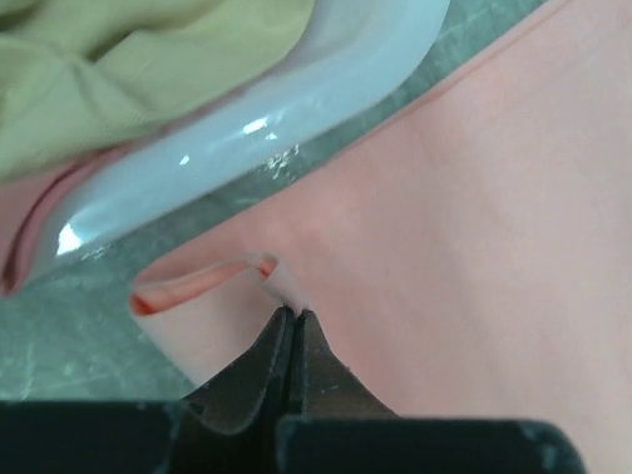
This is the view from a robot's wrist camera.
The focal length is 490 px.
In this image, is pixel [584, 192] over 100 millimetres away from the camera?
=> Yep.
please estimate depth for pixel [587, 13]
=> 234 millimetres.
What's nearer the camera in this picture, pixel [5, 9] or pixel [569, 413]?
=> Pixel [5, 9].
